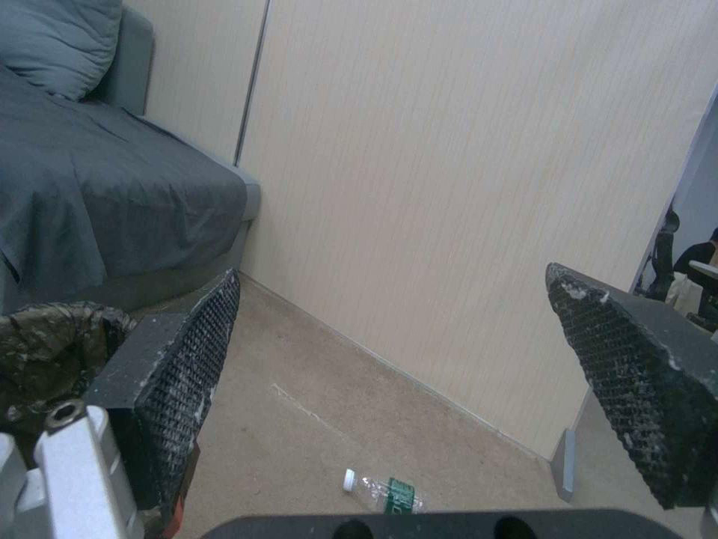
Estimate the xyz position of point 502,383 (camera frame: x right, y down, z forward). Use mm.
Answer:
(474, 279, 1211)

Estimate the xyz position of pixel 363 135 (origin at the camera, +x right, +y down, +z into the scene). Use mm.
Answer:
(10, -343, 1232)

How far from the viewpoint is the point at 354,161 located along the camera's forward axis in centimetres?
125.5

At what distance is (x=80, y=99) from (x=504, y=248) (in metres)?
1.438

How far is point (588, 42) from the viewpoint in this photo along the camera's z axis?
98.7 centimetres

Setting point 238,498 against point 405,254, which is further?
point 405,254

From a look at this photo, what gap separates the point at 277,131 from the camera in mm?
1326

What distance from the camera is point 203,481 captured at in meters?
0.670

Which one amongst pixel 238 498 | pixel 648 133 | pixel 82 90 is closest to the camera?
pixel 238 498

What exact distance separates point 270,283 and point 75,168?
76.4 centimetres

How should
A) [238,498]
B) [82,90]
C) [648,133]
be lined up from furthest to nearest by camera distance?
[82,90] → [648,133] → [238,498]

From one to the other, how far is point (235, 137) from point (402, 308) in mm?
785

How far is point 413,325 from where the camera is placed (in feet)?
4.195

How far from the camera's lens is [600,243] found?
1054 mm

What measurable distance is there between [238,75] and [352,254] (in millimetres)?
649

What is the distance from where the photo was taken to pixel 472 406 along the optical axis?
1258mm

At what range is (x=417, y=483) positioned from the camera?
2.917 ft

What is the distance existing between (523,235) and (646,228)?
0.319 m

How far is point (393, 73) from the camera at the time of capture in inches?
46.02

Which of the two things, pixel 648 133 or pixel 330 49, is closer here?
pixel 648 133

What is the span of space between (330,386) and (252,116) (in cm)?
79.8

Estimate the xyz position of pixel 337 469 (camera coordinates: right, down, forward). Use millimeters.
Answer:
(-51, 335, 825)

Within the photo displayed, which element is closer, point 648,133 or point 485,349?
point 648,133
